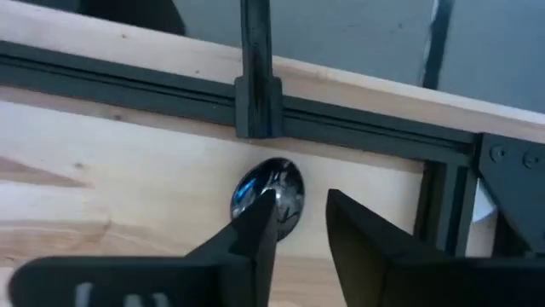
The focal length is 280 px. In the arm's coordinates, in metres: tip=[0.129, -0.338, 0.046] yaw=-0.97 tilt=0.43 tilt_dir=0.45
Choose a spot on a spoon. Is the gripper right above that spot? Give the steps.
Spoon: pixel (275, 175)
Where the gripper would land: (290, 195)
Error right in the image ~ -0.008 m
Error up in the image ~ 0.011 m
Image right, in the arm's axes = (cos(yaw), sin(yaw)) = (cos(-0.97), sin(-0.97)) = (0.565, -0.825)
Image up, in the arm's axes = (-sin(yaw), cos(yaw)) = (0.825, 0.565)
Move = error right * image right + error up * image up = -0.008 * (0.565, -0.825) + 0.011 * (0.825, 0.565) = (0.005, 0.013) m
New position = tip + move = (0.129, -0.338) + (0.005, 0.013) = (0.134, -0.325) m
Distance to move = sqrt(0.005**2 + 0.013**2) = 0.014 m
Lined up (within 0.02 m)? 0.014 < 0.02, so yes
